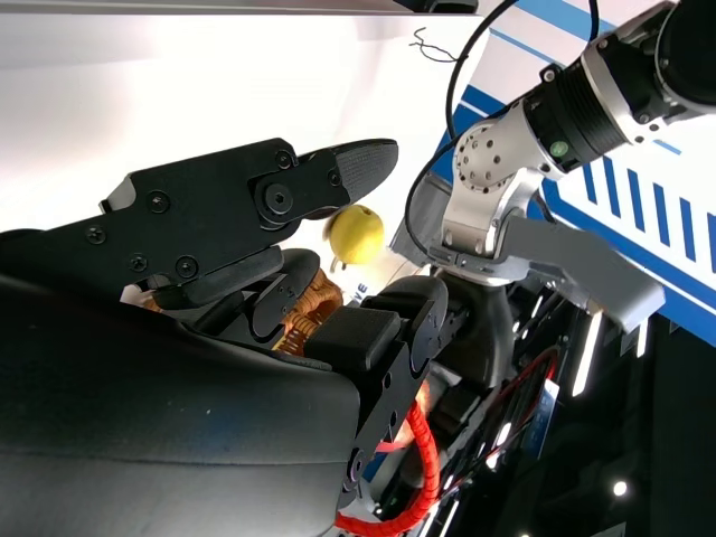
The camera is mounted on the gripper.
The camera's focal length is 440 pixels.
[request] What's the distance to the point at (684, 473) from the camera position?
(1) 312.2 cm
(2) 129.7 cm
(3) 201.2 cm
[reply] 1
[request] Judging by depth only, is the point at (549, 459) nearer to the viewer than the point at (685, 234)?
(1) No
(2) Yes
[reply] 1
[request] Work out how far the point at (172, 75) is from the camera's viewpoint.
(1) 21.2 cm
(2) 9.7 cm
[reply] 1
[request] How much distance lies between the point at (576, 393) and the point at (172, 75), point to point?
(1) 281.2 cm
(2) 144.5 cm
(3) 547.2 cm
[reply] 3
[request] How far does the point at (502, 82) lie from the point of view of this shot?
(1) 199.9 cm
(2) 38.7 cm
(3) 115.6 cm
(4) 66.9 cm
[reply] 3
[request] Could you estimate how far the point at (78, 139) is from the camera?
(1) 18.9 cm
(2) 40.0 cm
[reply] 1
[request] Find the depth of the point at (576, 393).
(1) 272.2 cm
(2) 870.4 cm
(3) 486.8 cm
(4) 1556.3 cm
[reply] 3
